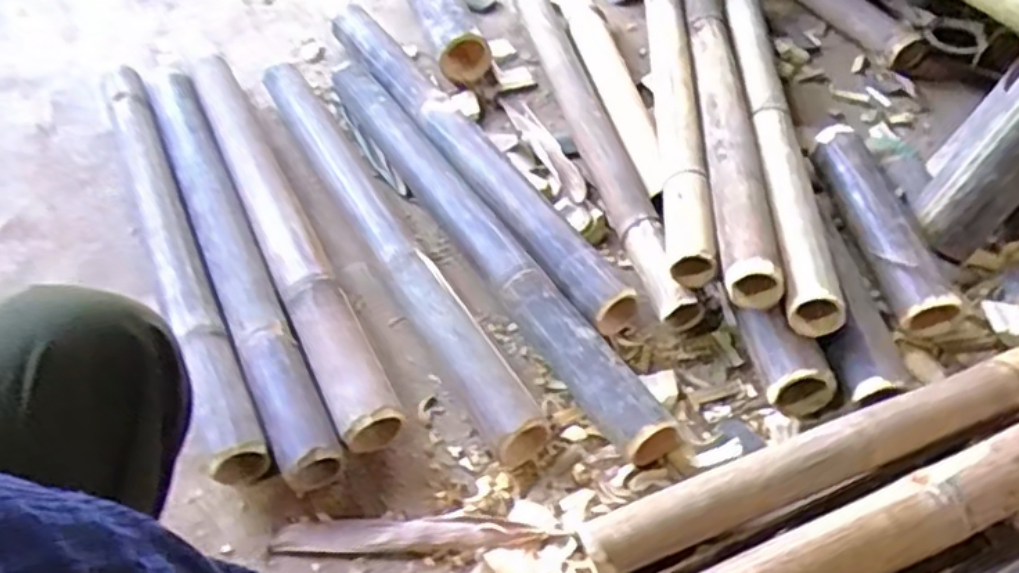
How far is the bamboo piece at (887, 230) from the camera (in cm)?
83.7
